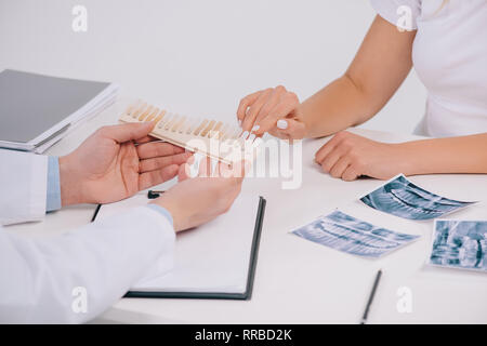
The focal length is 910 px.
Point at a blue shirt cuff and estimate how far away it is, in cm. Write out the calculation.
Pixel: (53, 185)
Endpoints: (53, 156), (53, 210)
Apparent size = 210 - 156 = 54 px
Actual size ~ 7.6 cm
Distance = focal length * actual size / apparent size = 910 * 7.6 / 54 = 128.1 cm
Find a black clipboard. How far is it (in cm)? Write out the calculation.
Pixel: (214, 295)
Endpoints: (126, 295), (258, 254)
Apparent size = sqrt((258 - 126)**2 + (295 - 254)**2) = 138 px
Actual size ~ 16.6 cm
Distance = focal length * actual size / apparent size = 910 * 16.6 / 138 = 109.5 cm
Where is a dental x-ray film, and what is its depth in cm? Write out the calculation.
Pixel: (353, 236)
Endpoints: (293, 230), (417, 238)
Apparent size = sqrt((417 - 293)**2 + (238 - 230)**2) = 124 px
Actual size ~ 16.4 cm
Distance = focal length * actual size / apparent size = 910 * 16.4 / 124 = 120.4 cm
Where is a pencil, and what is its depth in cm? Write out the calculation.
Pixel: (371, 296)
Endpoints: (362, 323), (380, 269)
Apparent size = sqrt((380 - 362)**2 + (323 - 269)**2) = 57 px
Actual size ~ 7.0 cm
Distance = focal length * actual size / apparent size = 910 * 7.0 / 57 = 111.8 cm
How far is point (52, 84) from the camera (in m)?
1.590
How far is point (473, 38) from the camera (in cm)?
146.9
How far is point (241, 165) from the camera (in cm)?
122.6
